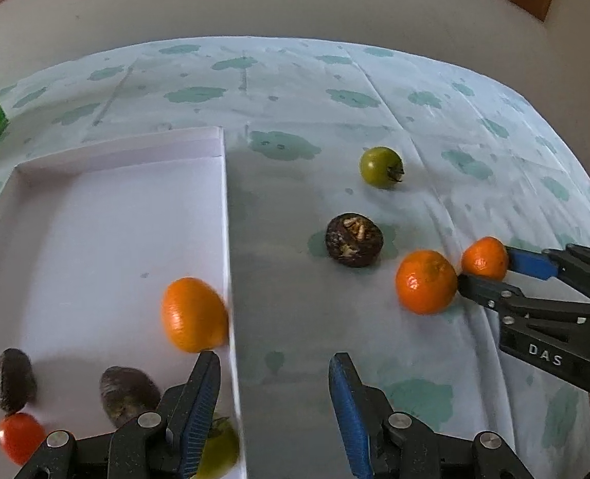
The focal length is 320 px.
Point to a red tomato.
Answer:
[19,438]

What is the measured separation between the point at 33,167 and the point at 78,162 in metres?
0.052

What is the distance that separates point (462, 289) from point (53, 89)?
1.971 feet

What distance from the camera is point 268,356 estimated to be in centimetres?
17.2

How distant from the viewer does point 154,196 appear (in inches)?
9.09

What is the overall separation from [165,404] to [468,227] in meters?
0.271

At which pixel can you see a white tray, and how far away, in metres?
(118, 155), 0.241 metres

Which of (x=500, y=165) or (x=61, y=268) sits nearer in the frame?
(x=61, y=268)

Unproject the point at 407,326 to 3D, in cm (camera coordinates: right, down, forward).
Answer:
(7.5, 5.5, 19.4)

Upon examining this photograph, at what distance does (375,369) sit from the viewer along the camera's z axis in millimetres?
174

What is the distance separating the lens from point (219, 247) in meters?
0.210

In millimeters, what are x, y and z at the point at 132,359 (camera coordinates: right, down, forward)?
(-95, 68, 157)

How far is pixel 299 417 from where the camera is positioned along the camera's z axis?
0.504 ft

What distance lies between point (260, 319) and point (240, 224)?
0.074 m

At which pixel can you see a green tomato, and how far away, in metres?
[219,451], 0.111 metres

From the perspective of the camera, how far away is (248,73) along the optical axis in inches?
14.84

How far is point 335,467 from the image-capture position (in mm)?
138

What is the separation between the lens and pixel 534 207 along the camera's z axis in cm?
29.7

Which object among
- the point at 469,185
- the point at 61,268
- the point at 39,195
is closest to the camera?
the point at 61,268

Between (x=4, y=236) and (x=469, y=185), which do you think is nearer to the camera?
(x=4, y=236)
